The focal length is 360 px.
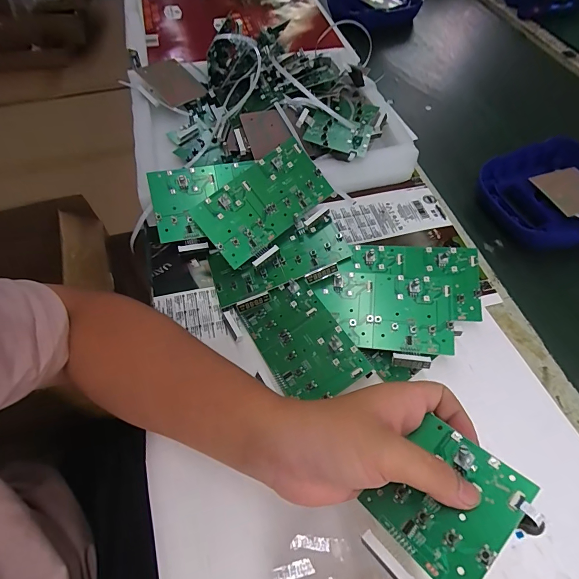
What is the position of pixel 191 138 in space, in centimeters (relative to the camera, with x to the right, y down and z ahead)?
(-13.5, -20.8, 49.1)

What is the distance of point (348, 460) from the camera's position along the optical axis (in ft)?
0.684

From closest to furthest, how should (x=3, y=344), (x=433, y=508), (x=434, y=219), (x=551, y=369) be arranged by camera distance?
(x=433, y=508)
(x=3, y=344)
(x=551, y=369)
(x=434, y=219)

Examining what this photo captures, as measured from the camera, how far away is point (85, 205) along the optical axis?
56.0 centimetres

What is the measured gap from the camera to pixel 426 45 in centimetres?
72.6

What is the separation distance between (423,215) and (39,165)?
0.797 meters

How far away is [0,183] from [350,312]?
31.60 inches

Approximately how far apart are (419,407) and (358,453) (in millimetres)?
67

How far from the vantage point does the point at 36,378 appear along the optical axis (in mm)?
270

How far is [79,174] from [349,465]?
2.658ft

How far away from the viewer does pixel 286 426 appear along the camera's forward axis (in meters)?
0.229

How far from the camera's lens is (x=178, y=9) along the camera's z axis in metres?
0.718

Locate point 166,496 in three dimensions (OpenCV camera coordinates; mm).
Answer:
(-101, 171, 294)

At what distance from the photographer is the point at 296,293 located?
1.220 feet

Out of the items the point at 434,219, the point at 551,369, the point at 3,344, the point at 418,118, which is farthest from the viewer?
the point at 418,118

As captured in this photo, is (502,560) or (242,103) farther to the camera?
(242,103)

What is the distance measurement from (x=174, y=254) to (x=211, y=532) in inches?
10.79

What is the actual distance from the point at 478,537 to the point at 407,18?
0.916 meters

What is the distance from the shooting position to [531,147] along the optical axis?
504 millimetres

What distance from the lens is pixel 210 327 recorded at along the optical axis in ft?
1.222

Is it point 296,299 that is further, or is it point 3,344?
point 296,299

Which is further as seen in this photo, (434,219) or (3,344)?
(434,219)

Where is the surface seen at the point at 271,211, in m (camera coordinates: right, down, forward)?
(-0.020, -0.088, 0.403)
